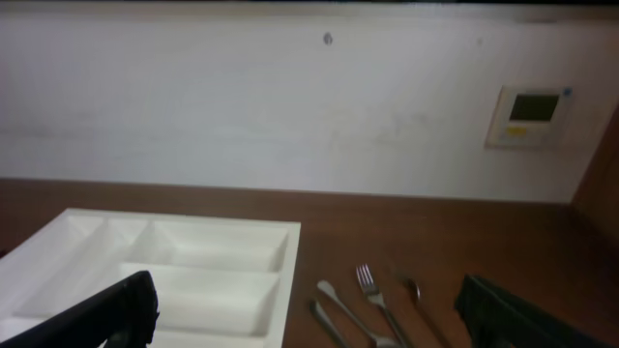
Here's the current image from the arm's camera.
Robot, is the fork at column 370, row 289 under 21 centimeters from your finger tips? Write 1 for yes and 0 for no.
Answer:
0
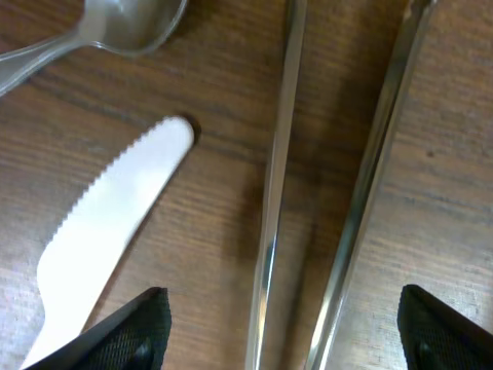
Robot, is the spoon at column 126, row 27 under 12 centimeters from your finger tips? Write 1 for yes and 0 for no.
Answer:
1
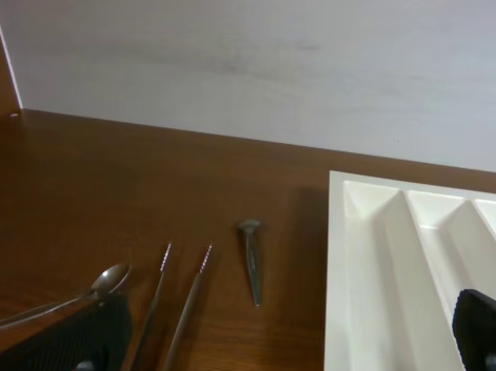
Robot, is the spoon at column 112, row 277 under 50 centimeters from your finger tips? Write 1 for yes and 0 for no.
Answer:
1
